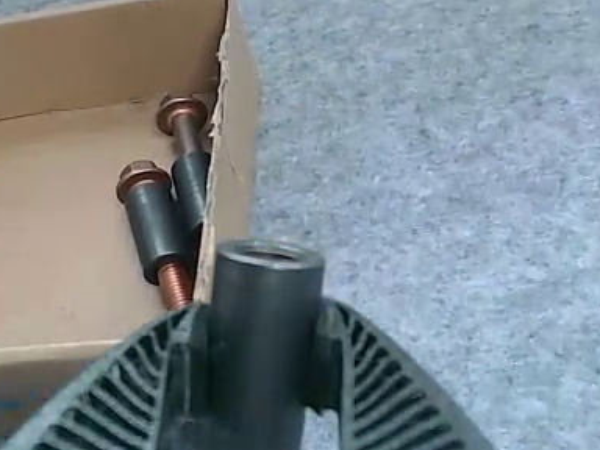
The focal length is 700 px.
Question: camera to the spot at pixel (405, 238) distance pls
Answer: 24.6 centimeters.

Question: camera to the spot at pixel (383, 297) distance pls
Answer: 23.5 centimeters.

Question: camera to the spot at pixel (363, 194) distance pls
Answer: 26.1 centimeters.

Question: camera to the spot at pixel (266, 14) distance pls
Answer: 33.6 centimeters.

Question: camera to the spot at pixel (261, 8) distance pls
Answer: 33.9 centimeters.

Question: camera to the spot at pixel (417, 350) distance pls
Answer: 22.2 centimeters.

